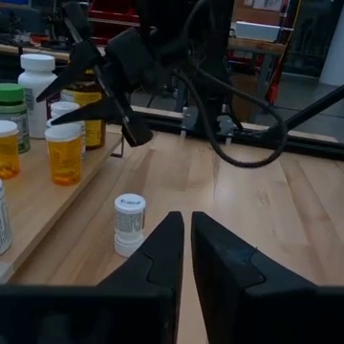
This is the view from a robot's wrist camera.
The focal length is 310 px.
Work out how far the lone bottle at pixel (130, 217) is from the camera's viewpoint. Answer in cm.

33.5

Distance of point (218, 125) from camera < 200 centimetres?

Yes.

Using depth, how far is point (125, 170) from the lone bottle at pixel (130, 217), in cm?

22.6

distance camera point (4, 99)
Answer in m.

0.422

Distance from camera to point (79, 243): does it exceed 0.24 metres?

Yes.

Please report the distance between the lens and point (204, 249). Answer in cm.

8.5

